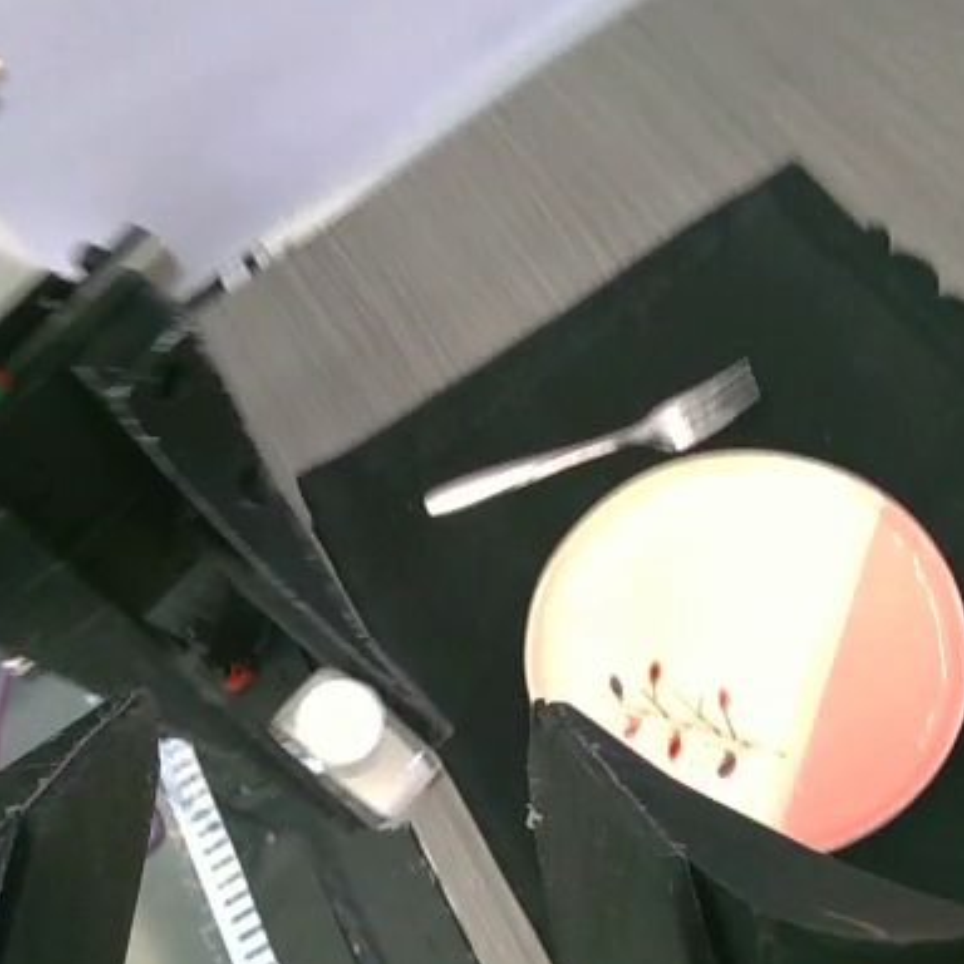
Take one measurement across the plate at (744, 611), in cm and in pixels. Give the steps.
Physical size ~ 20.6 cm
Edge pixels: (572, 527), (957, 728)
Size in pixels = sqrt((957 - 572)**2 + (728 - 527)**2) = 434 px
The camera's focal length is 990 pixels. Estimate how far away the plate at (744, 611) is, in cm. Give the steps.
Depth = focal length * physical size / size in pixels = 990 * 20.6 / 434 = 47.0 cm
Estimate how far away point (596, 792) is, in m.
0.104
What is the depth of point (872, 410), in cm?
50.8
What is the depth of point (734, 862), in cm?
8.3
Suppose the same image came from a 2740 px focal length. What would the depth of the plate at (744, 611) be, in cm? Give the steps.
Depth = focal length * physical size / size in pixels = 2740 * 20.6 / 434 = 130.1 cm
